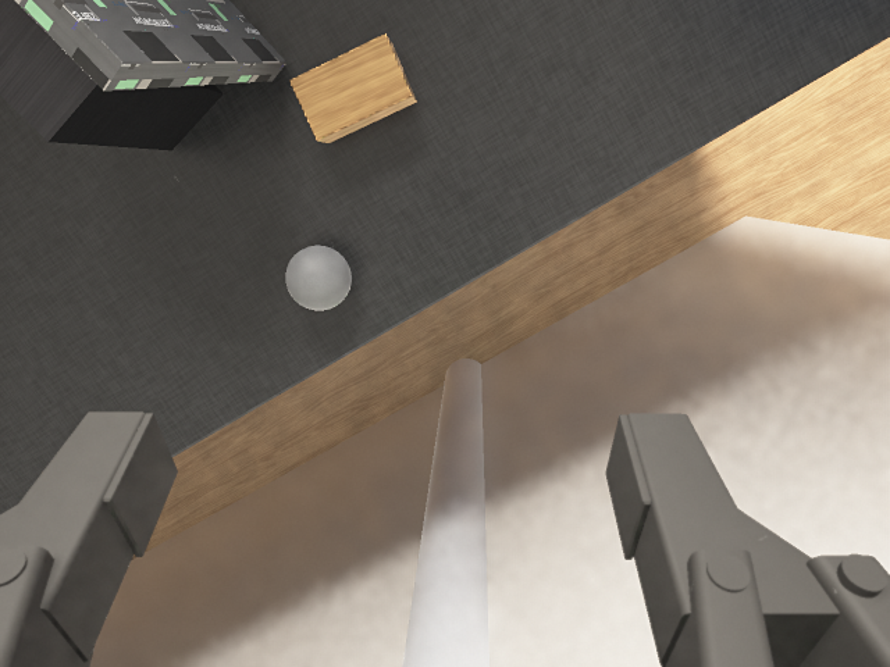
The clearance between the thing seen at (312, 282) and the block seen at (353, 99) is 65 millimeters.
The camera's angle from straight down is 14°.
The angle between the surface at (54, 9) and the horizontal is 12°.
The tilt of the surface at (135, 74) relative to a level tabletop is 90°.
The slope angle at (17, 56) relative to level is 0°.
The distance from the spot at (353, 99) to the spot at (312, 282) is 114 millimeters.
